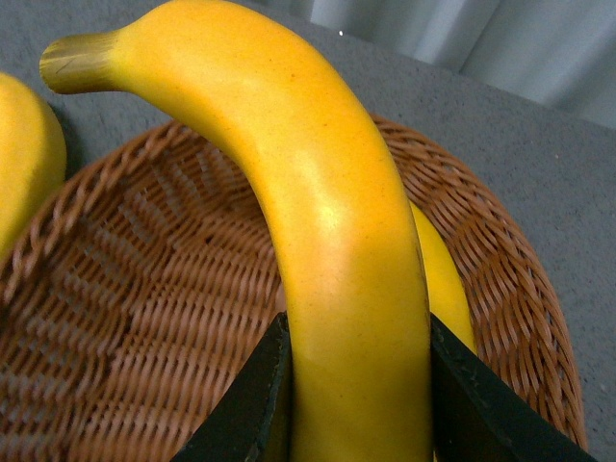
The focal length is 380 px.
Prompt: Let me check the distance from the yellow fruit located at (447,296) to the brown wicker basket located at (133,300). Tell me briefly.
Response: ~16.8 cm

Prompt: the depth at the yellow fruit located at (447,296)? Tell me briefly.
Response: Close to 20.2 cm.

